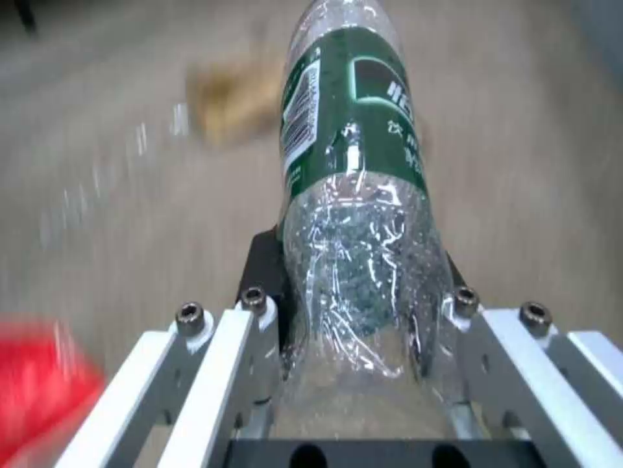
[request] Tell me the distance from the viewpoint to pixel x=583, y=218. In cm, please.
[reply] about 44.7 cm
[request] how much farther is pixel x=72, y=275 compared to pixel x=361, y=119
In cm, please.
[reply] about 24.6 cm
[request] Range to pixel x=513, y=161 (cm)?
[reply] about 53.4 cm
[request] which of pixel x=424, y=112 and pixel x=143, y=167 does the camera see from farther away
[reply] pixel x=424, y=112
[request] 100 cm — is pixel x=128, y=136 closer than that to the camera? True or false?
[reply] true
